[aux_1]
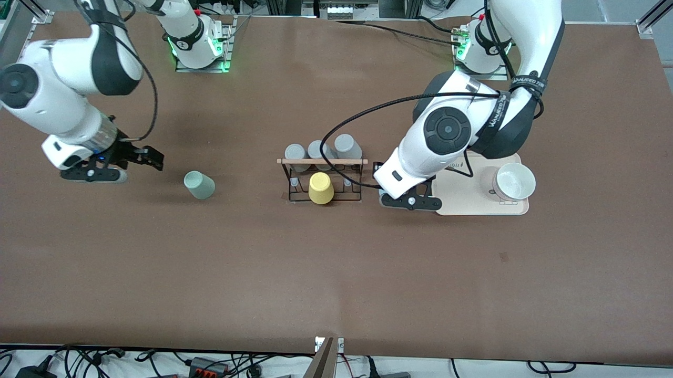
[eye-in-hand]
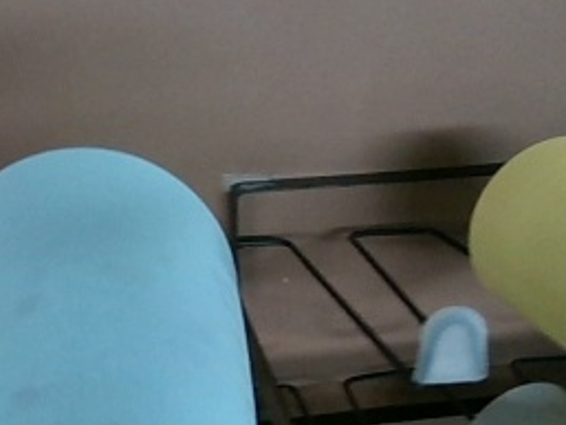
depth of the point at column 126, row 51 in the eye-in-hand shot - 15 inches
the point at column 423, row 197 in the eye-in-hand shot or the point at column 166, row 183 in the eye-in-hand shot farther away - the point at column 423, row 197 in the eye-in-hand shot
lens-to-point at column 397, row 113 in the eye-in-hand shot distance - 16 inches
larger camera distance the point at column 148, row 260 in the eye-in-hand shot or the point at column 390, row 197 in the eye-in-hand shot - the point at column 390, row 197 in the eye-in-hand shot
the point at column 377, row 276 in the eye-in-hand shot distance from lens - 17 inches
